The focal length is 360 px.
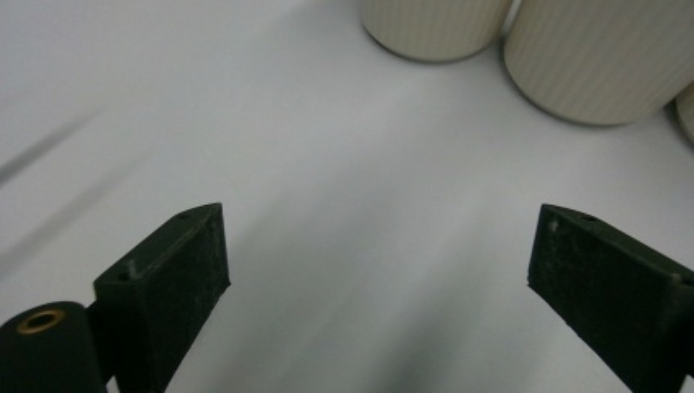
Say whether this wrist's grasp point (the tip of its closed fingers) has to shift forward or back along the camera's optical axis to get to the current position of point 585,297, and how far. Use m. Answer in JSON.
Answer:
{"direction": "back", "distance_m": 0.035}

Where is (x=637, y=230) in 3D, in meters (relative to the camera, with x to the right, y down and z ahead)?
(0.127, 0.015, 0.154)

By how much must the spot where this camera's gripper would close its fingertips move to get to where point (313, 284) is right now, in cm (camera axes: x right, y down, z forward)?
(-2.3, 2.8, 3.1)

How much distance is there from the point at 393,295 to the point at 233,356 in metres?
0.07

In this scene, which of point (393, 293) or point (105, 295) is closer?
point (105, 295)

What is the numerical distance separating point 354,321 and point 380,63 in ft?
0.47

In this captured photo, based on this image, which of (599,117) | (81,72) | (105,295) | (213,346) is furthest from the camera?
(81,72)

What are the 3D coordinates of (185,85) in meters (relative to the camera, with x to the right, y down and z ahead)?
(-0.090, -0.062, 0.197)

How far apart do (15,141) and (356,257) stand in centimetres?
18.4

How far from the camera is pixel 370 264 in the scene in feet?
0.48

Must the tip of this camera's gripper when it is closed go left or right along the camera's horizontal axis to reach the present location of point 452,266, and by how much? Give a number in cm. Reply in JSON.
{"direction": "right", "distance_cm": 3.4}

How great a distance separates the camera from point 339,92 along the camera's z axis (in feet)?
0.63

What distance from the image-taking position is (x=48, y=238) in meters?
0.15

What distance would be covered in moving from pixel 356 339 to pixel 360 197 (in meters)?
0.06

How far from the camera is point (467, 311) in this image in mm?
139

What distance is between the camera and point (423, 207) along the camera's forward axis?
0.16 m

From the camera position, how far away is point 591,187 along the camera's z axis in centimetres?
16.4

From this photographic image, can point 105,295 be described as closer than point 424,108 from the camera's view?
Yes

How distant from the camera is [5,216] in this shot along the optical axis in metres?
0.16

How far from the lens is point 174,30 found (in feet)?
0.72

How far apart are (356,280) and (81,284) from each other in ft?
0.37

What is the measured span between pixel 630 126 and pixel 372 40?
0.479 ft

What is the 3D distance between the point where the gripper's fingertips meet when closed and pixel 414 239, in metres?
0.04

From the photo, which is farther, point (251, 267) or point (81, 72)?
point (81, 72)

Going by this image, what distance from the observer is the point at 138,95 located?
0.638 ft

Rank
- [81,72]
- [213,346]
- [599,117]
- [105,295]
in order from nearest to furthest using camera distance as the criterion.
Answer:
[105,295], [213,346], [599,117], [81,72]

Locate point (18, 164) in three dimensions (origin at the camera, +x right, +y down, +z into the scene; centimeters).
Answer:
(-16.2, -1.6, 17.4)
